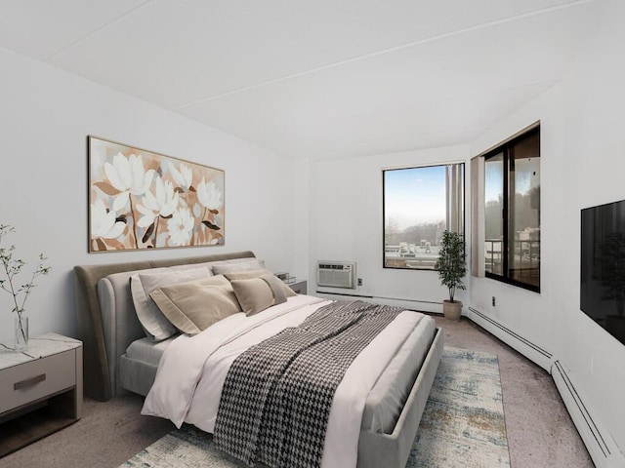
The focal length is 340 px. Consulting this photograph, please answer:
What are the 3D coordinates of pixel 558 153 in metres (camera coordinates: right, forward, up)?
(2.12, 2.90, 0.70)

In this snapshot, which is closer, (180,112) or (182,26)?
(182,26)

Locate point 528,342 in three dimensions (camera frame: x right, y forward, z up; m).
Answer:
(2.15, 3.34, -1.08)

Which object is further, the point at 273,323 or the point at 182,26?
the point at 273,323

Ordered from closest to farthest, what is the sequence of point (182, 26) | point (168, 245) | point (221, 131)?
point (182, 26)
point (168, 245)
point (221, 131)

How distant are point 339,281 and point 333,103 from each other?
3115mm

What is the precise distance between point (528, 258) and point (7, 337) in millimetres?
4506

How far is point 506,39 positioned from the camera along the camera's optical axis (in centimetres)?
217

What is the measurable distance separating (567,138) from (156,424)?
373 centimetres

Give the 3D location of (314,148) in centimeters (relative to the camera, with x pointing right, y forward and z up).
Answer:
(4, 502, 128)

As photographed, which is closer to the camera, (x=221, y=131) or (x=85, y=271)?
(x=85, y=271)

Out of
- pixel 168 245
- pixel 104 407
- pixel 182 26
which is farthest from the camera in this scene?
pixel 168 245

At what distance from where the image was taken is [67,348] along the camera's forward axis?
2.18 metres

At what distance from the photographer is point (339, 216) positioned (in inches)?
224

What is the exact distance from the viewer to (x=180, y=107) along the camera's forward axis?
131 inches

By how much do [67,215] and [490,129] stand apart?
445 centimetres

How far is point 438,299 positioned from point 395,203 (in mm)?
1625

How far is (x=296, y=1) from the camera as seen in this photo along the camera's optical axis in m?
1.82

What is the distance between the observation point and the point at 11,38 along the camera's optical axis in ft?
7.02

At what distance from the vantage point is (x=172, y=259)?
10.8 ft

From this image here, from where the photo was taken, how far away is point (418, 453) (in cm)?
193

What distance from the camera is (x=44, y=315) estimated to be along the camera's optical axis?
8.03ft

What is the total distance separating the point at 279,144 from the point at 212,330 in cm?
307
